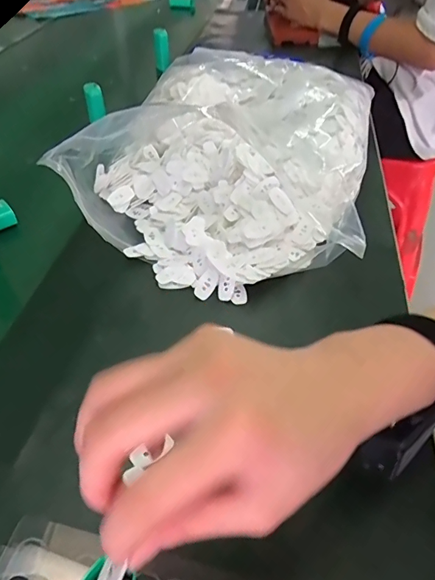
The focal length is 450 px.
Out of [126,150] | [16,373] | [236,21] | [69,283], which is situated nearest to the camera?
[16,373]

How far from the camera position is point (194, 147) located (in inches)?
20.42

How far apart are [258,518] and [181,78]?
58.2 cm

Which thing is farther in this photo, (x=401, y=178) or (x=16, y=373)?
(x=401, y=178)

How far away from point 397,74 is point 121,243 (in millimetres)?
853

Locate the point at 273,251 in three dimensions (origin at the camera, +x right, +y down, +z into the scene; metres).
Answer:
(0.055, -0.037, 0.435)

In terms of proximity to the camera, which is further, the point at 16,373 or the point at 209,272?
the point at 209,272

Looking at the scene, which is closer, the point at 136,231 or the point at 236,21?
the point at 136,231

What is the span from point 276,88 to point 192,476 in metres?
0.567

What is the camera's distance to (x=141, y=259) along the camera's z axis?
0.437 metres

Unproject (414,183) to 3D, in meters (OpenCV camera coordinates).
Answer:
(0.485, -0.263, 1.100)

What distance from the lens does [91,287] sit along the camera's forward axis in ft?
1.333

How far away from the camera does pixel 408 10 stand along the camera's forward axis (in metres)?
0.977

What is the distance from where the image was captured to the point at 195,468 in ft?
0.514

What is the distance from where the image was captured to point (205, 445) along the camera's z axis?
15.7cm

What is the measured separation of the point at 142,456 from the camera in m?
0.157

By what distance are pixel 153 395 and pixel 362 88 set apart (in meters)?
0.619

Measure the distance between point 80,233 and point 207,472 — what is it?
1.054 feet

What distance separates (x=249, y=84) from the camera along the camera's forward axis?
0.649 metres

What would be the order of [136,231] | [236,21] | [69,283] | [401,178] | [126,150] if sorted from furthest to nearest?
[236,21] > [401,178] > [126,150] > [136,231] > [69,283]

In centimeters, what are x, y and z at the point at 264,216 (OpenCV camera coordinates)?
(4.7, -7.4, 45.2)

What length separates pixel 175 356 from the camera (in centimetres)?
17.4
